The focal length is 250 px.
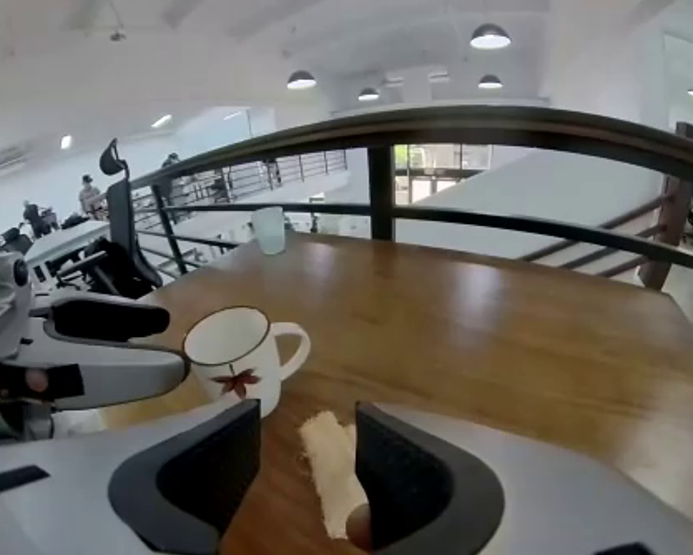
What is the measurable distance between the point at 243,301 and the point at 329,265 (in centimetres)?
18.2

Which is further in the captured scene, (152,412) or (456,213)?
(456,213)

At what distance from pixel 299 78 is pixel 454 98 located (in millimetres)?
3187

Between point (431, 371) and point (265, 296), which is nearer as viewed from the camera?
point (431, 371)

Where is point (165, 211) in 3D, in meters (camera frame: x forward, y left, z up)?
(1.309, 1.125, 0.421)

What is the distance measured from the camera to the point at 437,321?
1.061 ft

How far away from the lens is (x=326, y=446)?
181mm

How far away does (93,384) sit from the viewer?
0.270 feet

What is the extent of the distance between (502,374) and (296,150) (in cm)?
70.8

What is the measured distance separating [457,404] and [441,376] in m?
0.036

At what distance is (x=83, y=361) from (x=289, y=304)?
308mm

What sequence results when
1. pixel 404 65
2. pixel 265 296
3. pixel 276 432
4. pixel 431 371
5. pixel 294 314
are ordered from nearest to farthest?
1. pixel 276 432
2. pixel 431 371
3. pixel 294 314
4. pixel 265 296
5. pixel 404 65

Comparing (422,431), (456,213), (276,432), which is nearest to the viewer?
(422,431)

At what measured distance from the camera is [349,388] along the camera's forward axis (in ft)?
0.789

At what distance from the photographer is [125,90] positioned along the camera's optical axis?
2.222 metres

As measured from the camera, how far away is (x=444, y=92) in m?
4.390

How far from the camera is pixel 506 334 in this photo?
0.962 feet

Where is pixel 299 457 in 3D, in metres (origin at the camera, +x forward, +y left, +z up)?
(0.177, 0.034, -0.147)

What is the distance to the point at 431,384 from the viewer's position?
0.237 m

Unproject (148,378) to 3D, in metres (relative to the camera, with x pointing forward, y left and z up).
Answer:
(0.106, 0.105, -0.055)

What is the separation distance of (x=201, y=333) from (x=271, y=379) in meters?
0.077

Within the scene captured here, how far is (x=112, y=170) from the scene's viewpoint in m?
1.003
